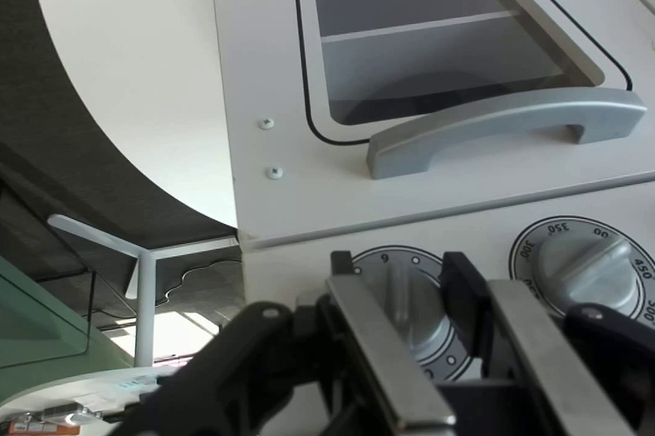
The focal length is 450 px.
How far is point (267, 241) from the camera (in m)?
0.191
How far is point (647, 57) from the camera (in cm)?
24.5
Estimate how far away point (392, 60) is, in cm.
28.2
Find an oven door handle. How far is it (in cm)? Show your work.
Pixel: (505, 129)
Edges: (368, 150), (643, 102)
Size in the image = sqrt((643 - 368)^2 + (150 - 102)^2) = 279 px
Physical size: about 12.4 cm
Distance = focal length * physical size / size in the image = 450 * 12.4 / 279 = 20.0 cm
